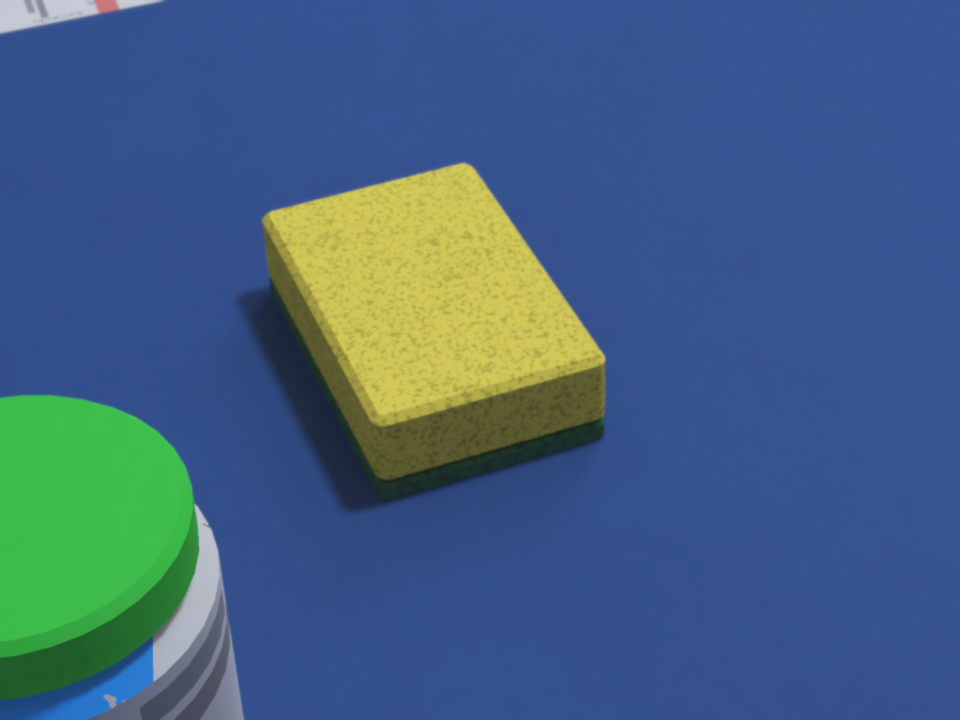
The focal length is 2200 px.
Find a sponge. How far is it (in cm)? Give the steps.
Pixel: (433, 330)
Endpoints: (308, 362), (557, 289)
Apparent span = sqrt((557 - 308)^2 + (362 - 289)^2) = 259 px
Real span: about 7.2 cm
Distance from the camera = focal length * real span / apparent span = 2200 * 7.2 / 259 = 61.2 cm
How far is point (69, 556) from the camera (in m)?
0.407
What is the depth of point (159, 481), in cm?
42.2
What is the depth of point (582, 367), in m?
0.564
